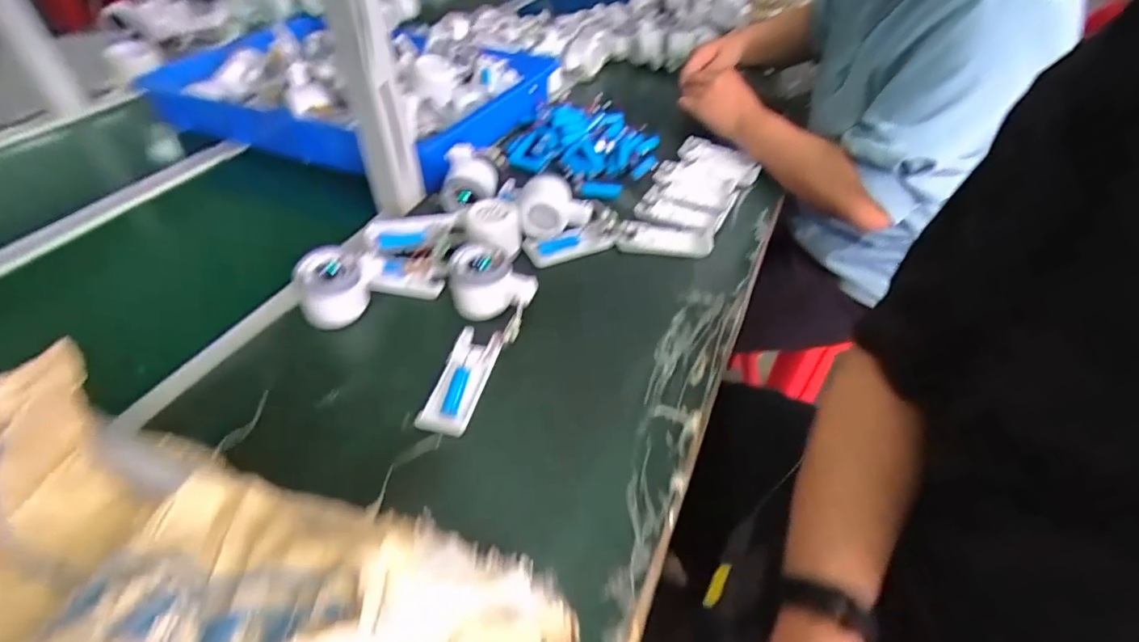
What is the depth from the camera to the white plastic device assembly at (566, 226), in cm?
59.7
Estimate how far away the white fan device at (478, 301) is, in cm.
48.7
